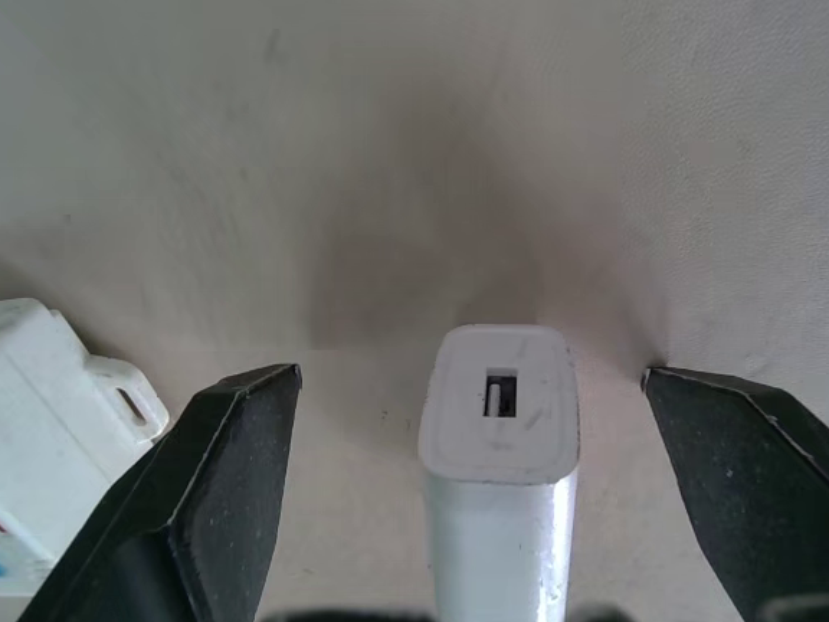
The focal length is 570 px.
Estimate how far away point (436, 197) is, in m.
0.093
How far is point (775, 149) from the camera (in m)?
0.083
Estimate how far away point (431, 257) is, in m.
0.098
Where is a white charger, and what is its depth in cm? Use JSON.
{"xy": [501, 421], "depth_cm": 8.1}
